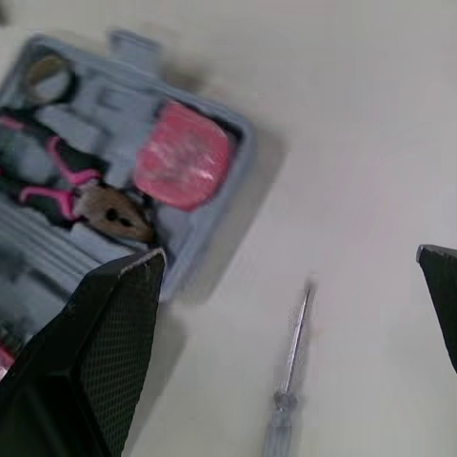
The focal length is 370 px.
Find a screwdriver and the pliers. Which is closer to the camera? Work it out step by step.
Screwdriver: pixel (278, 437), depth: about 20.5 cm
Pliers: pixel (93, 202), depth: about 23.9 cm
Compare the depths: 20.5 < 23.9
Closer: screwdriver
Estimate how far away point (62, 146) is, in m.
0.252
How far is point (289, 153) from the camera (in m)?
0.224
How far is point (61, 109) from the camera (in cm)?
26.5
